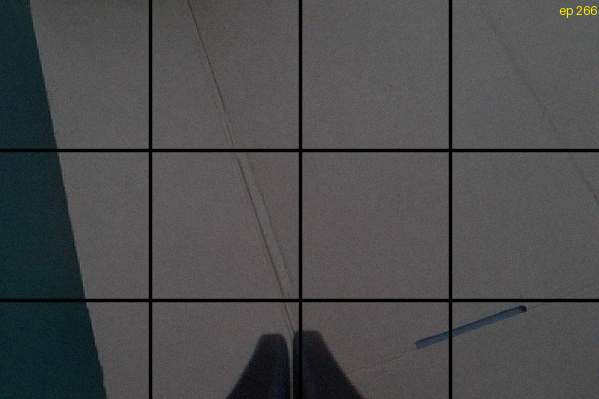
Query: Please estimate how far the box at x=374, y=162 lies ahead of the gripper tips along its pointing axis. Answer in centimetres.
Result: about 20.3 cm
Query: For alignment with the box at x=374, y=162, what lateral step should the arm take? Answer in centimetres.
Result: 5.3 cm to the right
